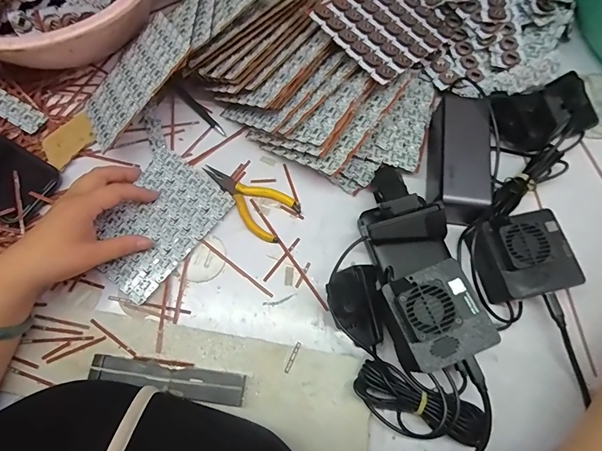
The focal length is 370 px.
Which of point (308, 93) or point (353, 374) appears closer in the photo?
point (353, 374)

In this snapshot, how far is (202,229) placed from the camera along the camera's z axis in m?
0.401

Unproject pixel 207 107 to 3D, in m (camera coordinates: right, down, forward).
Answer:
(-0.119, -0.150, 0.463)

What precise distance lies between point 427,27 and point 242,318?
0.383 meters

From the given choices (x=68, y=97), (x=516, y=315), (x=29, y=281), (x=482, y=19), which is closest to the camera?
(x=29, y=281)

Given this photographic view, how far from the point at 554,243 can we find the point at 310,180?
0.808 ft

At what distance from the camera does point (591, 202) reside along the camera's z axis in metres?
0.436

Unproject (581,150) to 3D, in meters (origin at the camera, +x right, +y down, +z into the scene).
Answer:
(0.328, -0.088, 0.450)

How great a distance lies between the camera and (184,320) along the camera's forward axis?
37.6 cm

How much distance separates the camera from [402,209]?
1.141ft

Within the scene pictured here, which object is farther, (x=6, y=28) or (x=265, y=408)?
(x=6, y=28)

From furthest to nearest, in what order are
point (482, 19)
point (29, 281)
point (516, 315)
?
point (482, 19) → point (516, 315) → point (29, 281)

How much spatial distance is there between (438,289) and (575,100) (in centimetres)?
28.7

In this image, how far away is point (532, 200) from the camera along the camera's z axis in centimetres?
41.6

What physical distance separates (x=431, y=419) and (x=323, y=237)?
0.641 ft

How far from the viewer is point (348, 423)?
0.337 meters

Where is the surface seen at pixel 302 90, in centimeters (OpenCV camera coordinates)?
(0.0, -14.5, 39.8)

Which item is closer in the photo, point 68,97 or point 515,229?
point 515,229

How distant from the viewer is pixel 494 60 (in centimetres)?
43.9

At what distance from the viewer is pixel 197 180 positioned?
419 millimetres

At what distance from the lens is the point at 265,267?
0.394 metres

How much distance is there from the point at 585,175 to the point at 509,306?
196 mm

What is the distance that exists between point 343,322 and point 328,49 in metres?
0.283
